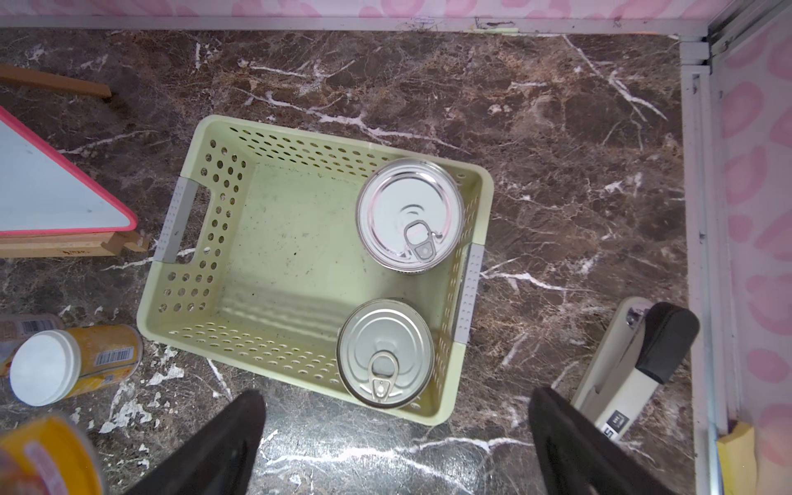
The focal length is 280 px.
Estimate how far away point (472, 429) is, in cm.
29.7
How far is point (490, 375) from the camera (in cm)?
30.2
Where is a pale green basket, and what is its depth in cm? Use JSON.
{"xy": [291, 239], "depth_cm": 34.1}
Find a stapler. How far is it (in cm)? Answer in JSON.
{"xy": [630, 372], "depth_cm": 24.8}
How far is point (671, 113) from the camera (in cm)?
32.3
